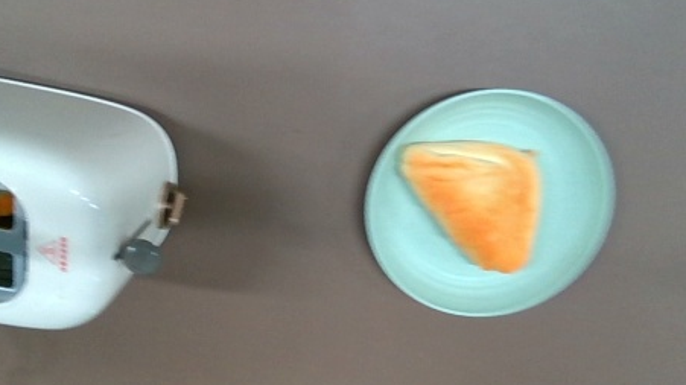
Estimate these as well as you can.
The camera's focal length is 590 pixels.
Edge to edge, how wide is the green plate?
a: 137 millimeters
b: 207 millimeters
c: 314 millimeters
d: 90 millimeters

b

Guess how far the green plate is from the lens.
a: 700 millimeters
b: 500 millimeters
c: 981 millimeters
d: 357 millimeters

b

